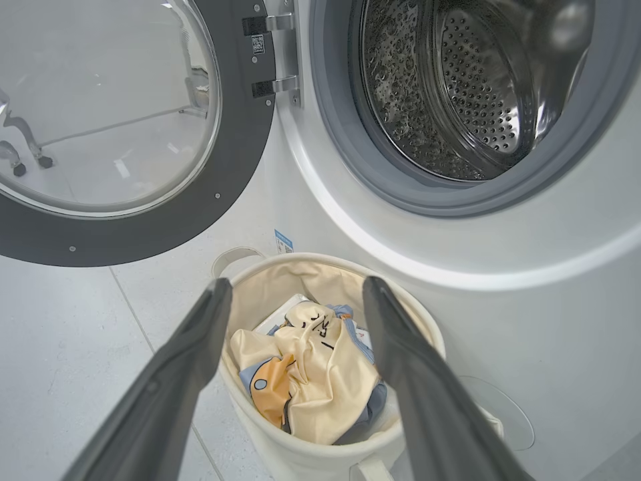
Input: How far would I have to move to get from the steel drum at <460, 87> to the spot at <554, 190> in a straight line?
Options: 431 mm | 130 mm | 289 mm | 193 mm
Output: 431 mm
Input: what depth is the steel drum at <460, 87> at
Options: 631 mm | 1640 mm | 1017 mm
Output: 631 mm
Input: what depth is the spot at <327, 413> at
Options: 82 mm | 41 mm | 331 mm | 165 mm
Output: 331 mm
Input: distance from camera to the spot at <451, 137>?
Options: 1438 mm | 673 mm
Output: 673 mm
Input: Kindly provide the distance between the spot at <22, 235> and the spot at <601, 312>.
Options: 296 mm | 596 mm
Output: 596 mm
